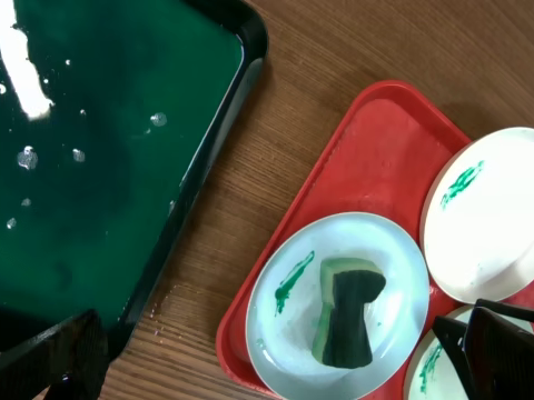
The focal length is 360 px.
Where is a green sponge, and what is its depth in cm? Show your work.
Position in the image: (350, 277)
Opposite edges: (343, 366), (354, 258)
Apparent size = sqrt((354 - 343)**2 + (366 - 258)**2) = 109 px
Physical size ~ 9.4 cm
Distance = focal length * physical size / apparent size = 360 * 9.4 / 109 = 31.0 cm
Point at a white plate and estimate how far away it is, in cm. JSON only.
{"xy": [361, 235], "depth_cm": 33.6}
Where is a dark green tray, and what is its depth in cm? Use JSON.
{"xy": [57, 255], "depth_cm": 25.8}
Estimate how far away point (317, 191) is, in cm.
32.0
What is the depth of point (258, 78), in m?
0.292
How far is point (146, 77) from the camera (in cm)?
26.0
